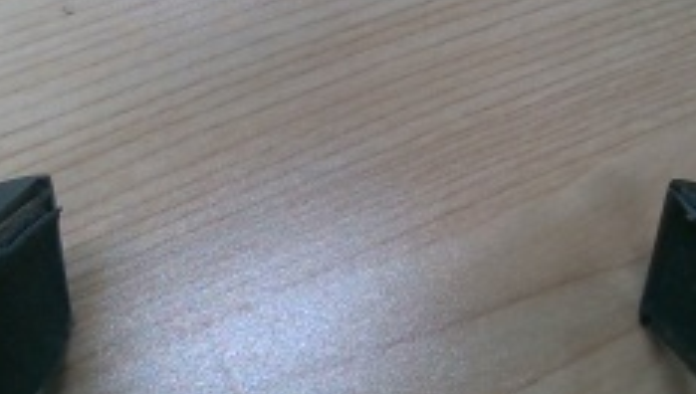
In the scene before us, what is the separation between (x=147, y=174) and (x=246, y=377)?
0.038 m

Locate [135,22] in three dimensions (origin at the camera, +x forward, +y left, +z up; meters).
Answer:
(0.120, 0.040, 0.032)

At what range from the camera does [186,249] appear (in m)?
0.101

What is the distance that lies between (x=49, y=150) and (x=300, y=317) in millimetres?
51

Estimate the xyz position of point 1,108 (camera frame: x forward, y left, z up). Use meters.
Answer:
(0.110, 0.060, 0.015)

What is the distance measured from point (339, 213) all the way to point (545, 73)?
48mm

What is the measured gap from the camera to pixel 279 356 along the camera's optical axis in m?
0.095

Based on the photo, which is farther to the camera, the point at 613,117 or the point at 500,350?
the point at 613,117

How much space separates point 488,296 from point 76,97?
0.255ft

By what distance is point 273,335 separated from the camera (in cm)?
9.6

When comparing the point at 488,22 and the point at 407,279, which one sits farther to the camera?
the point at 488,22

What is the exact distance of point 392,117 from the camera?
11.5 cm

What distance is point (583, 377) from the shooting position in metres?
0.097

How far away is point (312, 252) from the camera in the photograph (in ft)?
0.337

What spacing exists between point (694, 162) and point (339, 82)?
0.063 m

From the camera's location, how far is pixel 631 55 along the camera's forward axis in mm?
125

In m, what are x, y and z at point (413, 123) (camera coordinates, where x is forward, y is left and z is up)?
(0.115, -0.011, 0.013)

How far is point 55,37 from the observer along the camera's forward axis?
11.7 cm

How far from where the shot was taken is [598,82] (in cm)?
12.1

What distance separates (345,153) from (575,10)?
5.5 centimetres

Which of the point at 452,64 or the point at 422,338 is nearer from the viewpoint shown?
the point at 422,338
